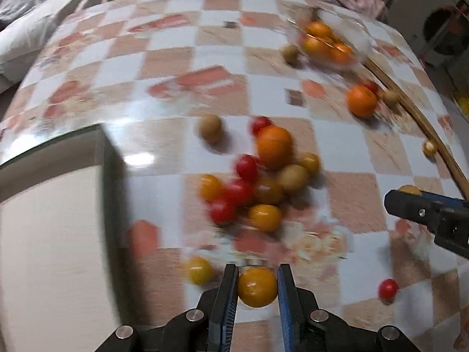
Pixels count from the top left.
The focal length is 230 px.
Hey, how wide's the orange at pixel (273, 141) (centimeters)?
Roughly 2.9 centimeters
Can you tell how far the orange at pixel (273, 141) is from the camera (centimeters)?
Roughly 18.1 centimeters
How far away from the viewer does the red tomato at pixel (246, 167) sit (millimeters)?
Roughly 188 millimeters
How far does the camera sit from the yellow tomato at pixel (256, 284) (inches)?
Roughly 4.3 inches
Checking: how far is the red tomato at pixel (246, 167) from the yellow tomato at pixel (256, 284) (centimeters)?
Roughly 10.7 centimeters
